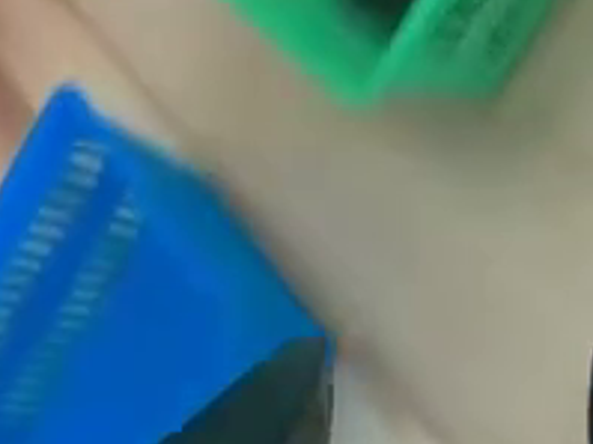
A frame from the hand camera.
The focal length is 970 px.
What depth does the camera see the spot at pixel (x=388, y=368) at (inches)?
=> Maybe 11 in.
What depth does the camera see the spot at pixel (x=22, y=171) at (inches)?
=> Maybe 12 in.
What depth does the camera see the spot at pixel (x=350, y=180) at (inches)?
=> Maybe 11 in.
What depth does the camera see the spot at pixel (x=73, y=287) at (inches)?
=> Maybe 13 in.
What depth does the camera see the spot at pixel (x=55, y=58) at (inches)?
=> Maybe 16 in.
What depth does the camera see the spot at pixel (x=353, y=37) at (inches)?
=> Maybe 10 in.
